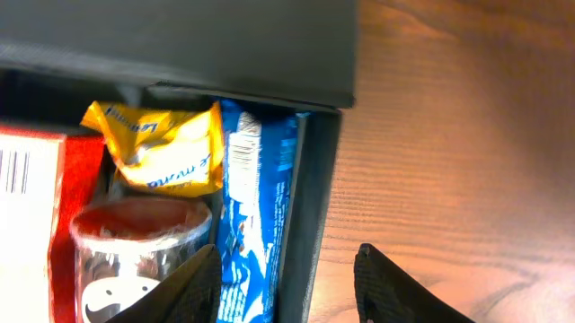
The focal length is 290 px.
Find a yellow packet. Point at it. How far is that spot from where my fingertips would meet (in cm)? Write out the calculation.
Where the fingertips would meet: at (284, 267), depth ≈ 9.5 cm
Yellow packet: at (164, 144), depth ≈ 14.8 cm
Forward = object depth - fingertip depth = 14.8 - 9.5 = 5.3 cm
Right of the fingertips ≈ -6.1 cm
Down from the fingertips ≈ -4.3 cm
Distance = √(forward² + right² + down²) = √(5.3² + (-6.1)² + (-4.3)²) = 9.2 cm
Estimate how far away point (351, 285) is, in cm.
22.7
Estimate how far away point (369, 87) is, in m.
0.198
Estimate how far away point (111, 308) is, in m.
0.135
